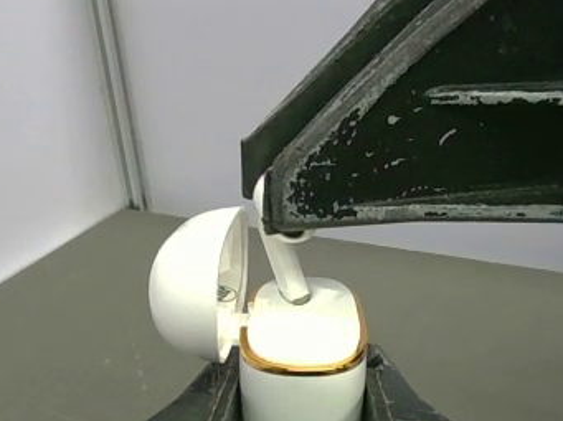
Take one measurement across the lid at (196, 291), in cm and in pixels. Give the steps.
Physical size: about 2.8 cm
Opposite edges: (193, 354), (201, 214)
Apparent size = sqrt((201 - 193)^2 + (354 - 214)^2) = 140 px
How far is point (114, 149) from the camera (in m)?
0.963
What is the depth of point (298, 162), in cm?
12.0
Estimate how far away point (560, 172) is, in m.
0.133
